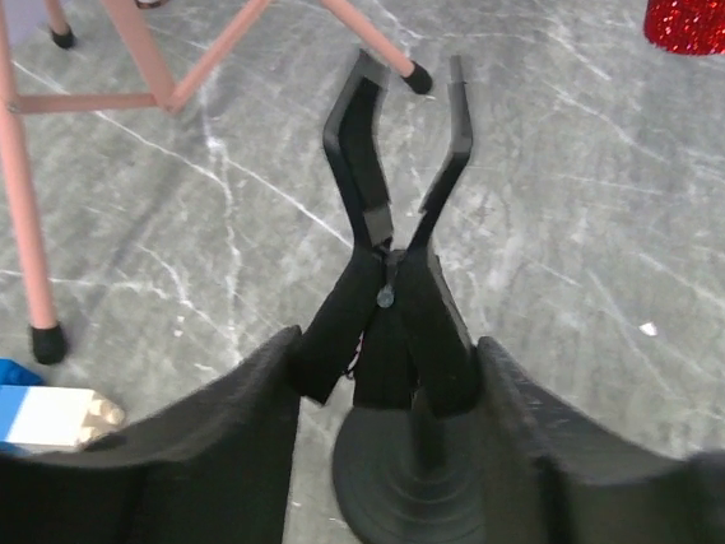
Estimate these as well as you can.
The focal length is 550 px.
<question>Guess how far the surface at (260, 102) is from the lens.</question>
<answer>~0.495 m.</answer>
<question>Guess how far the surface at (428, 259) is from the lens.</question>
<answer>~0.125 m.</answer>
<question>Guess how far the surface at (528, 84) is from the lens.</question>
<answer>~0.469 m.</answer>
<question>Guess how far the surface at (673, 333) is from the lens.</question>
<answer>~0.329 m.</answer>
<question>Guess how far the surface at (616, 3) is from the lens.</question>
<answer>~0.521 m.</answer>
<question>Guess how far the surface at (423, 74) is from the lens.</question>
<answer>~0.466 m.</answer>
